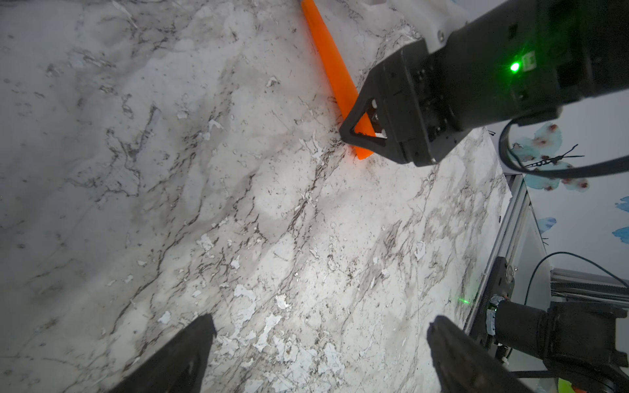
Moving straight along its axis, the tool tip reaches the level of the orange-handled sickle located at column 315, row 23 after 19.7 cm.
